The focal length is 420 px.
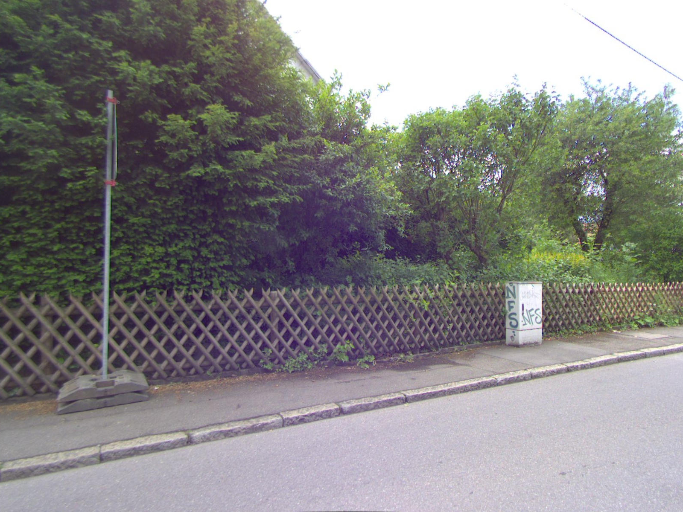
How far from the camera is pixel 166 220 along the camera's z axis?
16.6 ft

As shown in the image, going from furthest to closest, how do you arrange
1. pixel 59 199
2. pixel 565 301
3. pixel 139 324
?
pixel 565 301 → pixel 139 324 → pixel 59 199

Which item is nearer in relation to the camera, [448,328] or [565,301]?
[448,328]

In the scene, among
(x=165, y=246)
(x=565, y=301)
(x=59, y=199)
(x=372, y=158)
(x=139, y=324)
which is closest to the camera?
(x=59, y=199)

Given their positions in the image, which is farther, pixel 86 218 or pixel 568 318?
pixel 568 318

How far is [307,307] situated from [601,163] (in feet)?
39.0

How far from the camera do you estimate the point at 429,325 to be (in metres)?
7.19

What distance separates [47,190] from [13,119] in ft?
2.91

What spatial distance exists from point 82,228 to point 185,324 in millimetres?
1569

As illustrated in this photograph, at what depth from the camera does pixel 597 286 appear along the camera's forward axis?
9292 millimetres

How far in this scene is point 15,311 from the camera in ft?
14.0

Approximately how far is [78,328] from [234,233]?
81.5 inches

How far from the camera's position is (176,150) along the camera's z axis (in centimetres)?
446

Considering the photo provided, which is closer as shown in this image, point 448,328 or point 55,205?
point 55,205

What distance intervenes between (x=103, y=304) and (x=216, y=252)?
1405mm

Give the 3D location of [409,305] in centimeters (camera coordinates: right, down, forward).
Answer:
(110, 77, 676)

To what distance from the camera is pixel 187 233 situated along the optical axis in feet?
16.9

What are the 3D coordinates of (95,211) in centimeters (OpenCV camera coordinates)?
(-262, -46, 456)

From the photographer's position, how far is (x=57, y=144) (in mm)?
4462

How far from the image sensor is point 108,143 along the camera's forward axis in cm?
435

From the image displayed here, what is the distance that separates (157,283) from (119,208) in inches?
38.4

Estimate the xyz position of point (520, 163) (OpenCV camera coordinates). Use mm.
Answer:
(3958, -1964, 9219)

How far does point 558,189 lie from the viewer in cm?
1327
